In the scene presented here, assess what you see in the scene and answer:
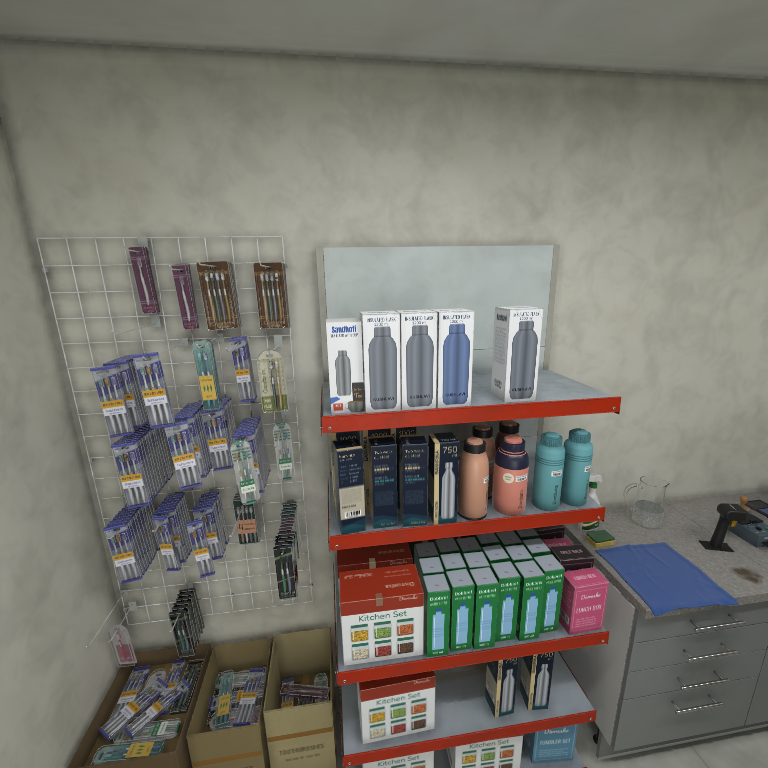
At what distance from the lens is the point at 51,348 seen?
54.10 inches

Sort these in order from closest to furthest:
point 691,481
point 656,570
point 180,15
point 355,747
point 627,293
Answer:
1. point 180,15
2. point 355,747
3. point 656,570
4. point 627,293
5. point 691,481

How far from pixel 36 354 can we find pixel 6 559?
2.083ft

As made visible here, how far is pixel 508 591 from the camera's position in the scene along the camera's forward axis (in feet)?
4.245

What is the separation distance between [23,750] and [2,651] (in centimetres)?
33.4

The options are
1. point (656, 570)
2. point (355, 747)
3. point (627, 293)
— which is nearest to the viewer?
point (355, 747)

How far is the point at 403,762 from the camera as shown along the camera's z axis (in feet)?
4.706

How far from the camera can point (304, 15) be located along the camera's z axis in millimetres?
1091

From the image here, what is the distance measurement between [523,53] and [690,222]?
96.6cm

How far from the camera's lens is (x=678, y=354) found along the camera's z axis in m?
1.768

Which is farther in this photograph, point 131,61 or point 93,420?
point 93,420

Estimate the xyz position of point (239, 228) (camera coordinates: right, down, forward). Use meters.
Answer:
(-0.512, -0.551, 1.384)

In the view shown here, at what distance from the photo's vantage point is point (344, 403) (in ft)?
3.804

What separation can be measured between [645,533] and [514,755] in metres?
1.037

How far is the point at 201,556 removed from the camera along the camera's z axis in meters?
1.418

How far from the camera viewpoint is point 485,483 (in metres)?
1.274

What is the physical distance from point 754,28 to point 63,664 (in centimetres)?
303.9

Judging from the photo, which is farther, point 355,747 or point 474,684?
point 474,684

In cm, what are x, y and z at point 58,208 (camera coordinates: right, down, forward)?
(-107.7, -58.1, 129.2)

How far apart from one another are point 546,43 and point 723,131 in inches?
34.48

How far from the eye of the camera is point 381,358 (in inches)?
44.38

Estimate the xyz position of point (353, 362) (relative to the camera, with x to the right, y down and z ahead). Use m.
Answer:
(-0.088, -0.062, 1.132)

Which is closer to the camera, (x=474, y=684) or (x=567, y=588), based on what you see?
(x=567, y=588)
